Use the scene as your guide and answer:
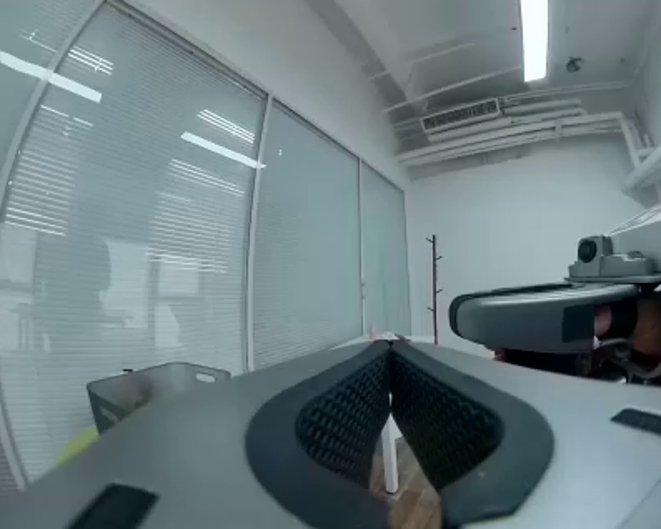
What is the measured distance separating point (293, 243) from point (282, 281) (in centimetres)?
24.9

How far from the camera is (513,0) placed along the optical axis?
1.02m

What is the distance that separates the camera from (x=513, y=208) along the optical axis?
235.1 centimetres

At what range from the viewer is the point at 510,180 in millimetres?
2380

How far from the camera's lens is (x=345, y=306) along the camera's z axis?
1.97 meters

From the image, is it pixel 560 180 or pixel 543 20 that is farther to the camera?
pixel 560 180

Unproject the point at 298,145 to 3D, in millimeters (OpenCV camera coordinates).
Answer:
(-243, -809, 1631)

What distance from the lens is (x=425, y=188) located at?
3002 millimetres

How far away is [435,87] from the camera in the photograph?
7.505 ft

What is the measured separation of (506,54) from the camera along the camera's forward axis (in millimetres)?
1569

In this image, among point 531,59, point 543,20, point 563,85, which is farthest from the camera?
point 563,85

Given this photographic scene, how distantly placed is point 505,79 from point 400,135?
1.53m

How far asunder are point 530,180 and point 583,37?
170.2cm

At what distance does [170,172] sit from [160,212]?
7.23 inches

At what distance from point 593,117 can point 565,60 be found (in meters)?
0.69

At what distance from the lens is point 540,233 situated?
85.19 inches

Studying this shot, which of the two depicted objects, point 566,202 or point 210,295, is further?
point 566,202

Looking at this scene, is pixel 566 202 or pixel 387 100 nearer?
pixel 566 202

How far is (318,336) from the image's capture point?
5.675ft

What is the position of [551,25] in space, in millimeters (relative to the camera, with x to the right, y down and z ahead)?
(1870, -2079, 1028)

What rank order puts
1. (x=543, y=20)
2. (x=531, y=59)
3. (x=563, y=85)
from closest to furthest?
(x=543, y=20) < (x=531, y=59) < (x=563, y=85)

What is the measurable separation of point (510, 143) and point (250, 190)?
2722 mm

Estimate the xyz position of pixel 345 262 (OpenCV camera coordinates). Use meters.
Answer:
(0.116, -0.018, 2.004)
